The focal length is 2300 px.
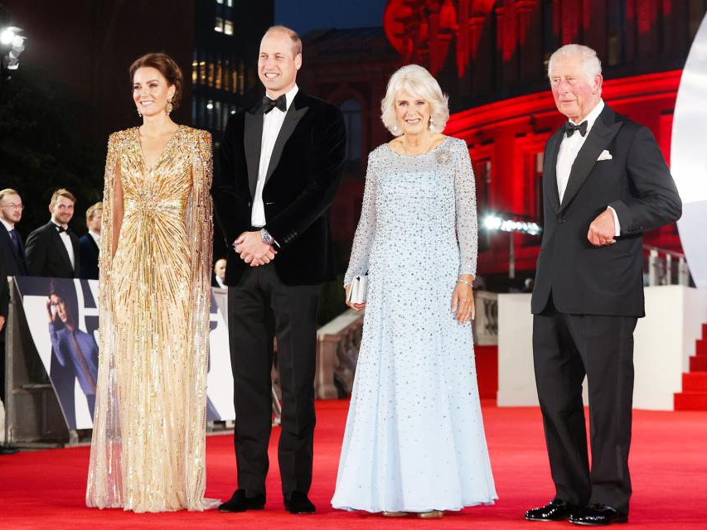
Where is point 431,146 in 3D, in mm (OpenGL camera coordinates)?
(331, 506, -9787)

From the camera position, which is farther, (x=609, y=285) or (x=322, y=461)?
(x=322, y=461)

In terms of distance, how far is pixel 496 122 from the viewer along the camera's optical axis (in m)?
70.9

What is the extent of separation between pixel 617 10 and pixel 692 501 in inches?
2257

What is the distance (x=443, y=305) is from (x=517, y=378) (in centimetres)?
1892

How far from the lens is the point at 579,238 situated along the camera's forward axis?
30.4 feet

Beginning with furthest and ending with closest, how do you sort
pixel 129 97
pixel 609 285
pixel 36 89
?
1. pixel 129 97
2. pixel 36 89
3. pixel 609 285

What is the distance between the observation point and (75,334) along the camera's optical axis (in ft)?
56.4

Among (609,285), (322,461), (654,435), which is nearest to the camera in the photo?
(609,285)

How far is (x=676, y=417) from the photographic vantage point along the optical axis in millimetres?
24026

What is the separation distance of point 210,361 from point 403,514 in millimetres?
10490

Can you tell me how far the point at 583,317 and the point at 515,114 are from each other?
198ft

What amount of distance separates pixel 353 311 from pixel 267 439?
26790 mm

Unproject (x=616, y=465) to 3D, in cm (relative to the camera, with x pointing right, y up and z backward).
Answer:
(102, -78, -892)

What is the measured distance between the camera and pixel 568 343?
9.42 m

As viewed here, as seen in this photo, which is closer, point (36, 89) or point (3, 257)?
point (3, 257)

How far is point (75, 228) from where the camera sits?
184ft

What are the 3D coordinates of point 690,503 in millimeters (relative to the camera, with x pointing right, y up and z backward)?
(1487, -1050, -10139)

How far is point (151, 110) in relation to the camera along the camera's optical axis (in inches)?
394

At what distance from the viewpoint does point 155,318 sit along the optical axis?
1001 cm

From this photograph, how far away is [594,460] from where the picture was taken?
903 centimetres

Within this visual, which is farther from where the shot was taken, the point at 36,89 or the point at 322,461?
the point at 36,89

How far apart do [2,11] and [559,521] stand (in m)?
21.6
